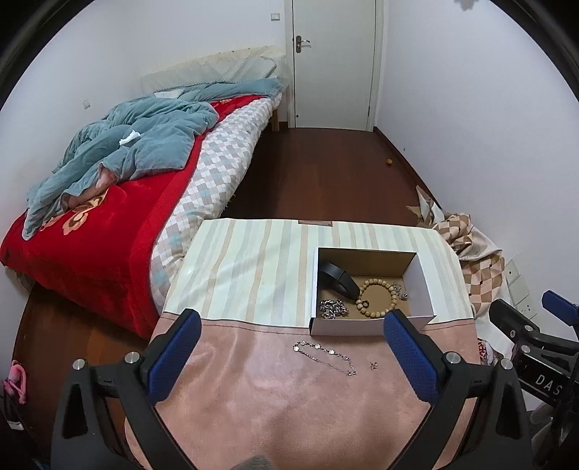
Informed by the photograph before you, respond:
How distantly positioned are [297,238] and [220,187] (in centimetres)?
29.4

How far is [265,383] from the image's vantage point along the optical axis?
0.26 m

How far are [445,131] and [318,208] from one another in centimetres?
90.7

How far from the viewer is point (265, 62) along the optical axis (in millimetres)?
1461

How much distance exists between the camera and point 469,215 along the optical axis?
26.88 inches

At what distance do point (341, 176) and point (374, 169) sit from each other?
1.051 feet

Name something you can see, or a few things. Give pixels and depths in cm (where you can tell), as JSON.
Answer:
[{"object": "silver chain", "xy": [325, 357]}, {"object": "box", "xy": [346, 327], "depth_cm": 27.7}, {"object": "pink worktop", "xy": [253, 398], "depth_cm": 24.8}]

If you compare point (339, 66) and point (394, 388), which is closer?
point (394, 388)

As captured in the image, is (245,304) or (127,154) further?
(127,154)

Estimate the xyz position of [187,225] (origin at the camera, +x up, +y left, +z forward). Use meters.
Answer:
(0.045, 0.230, 0.456)

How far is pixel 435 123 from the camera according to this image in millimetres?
1001

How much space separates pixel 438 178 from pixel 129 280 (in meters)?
1.51

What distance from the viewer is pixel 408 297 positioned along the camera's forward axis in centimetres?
34.3

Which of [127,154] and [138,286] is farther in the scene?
[127,154]

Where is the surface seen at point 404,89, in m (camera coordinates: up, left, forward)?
(1.223, -0.887, 1.247)

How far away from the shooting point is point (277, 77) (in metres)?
1.56

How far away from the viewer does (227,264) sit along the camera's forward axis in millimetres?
402

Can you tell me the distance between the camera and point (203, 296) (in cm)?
35.6
